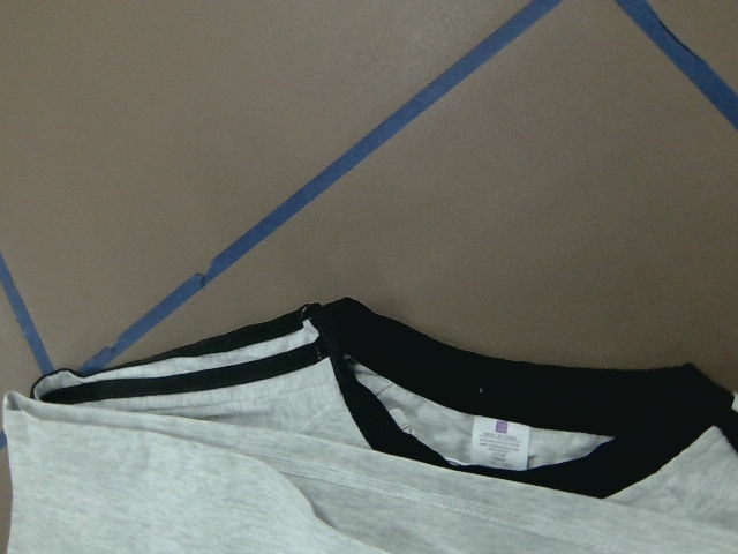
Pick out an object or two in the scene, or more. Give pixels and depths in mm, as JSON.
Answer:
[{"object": "black collar", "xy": [484, 380], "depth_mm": 256}, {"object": "small white label", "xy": [501, 436], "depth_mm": 251}]

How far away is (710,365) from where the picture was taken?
22.8 centimetres

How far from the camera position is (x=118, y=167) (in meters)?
0.340

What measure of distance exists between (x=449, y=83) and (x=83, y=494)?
1.033ft

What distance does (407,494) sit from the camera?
0.850 feet

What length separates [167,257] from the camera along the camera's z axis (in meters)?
0.321

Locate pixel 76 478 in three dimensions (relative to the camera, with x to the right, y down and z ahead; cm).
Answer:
(-17.6, 12.1, 31.8)

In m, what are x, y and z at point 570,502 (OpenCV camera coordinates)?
(0.088, 0.101, 0.236)

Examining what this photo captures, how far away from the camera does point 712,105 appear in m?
0.240

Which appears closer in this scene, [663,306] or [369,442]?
[663,306]

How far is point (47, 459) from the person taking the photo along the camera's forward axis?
32.6 centimetres

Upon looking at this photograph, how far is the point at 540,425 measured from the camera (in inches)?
9.68

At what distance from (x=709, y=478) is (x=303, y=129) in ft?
0.845

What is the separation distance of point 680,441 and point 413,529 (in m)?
0.126

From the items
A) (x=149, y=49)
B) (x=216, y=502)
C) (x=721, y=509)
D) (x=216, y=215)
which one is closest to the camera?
(x=721, y=509)

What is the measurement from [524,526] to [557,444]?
0.040 metres

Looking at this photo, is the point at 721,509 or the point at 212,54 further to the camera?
the point at 212,54

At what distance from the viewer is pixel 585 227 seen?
9.86 inches
